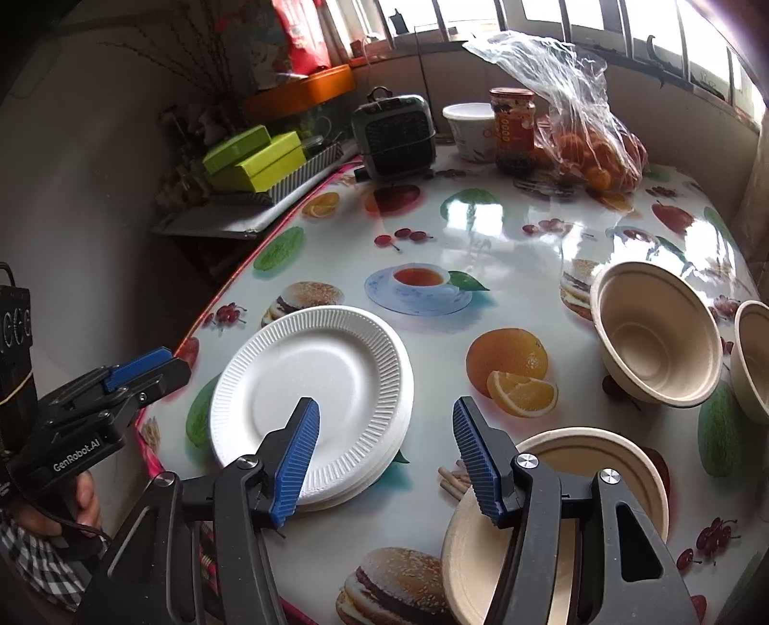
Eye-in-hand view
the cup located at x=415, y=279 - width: 0.06 meters
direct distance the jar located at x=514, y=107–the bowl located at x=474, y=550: 0.46 meters
